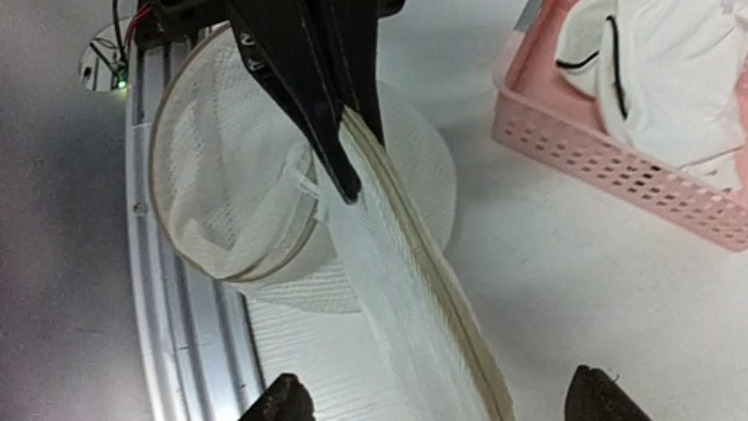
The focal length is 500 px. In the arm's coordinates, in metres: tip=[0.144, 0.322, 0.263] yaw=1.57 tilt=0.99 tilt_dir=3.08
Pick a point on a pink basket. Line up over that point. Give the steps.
Pink basket: at (625, 181)
Where the gripper would land: (431, 399)
Offset right in the image ≈ 0.177 m
Offset up in the image ≈ 0.171 m
Image right, in the arm's axes = (cos(yaw), sin(yaw)) = (cos(1.57), sin(1.57)) = (0.001, 1.000)
Image up, in the arm's axes = (-sin(yaw), cos(yaw)) = (-1.000, 0.001)
Move = offset right × image right + offset up × image up = 0.177 × (0.001, 1.000) + 0.171 × (-1.000, 0.001) = (-0.171, 0.177) m
New position = tip + move = (0.144, 0.322) + (-0.171, 0.177) = (-0.027, 0.499) m
Length of the move = √((-0.171)² + 0.177²) = 0.246 m
Lined up to begin with (within 0.02 m)? 0.246 ≥ 0.02, so no
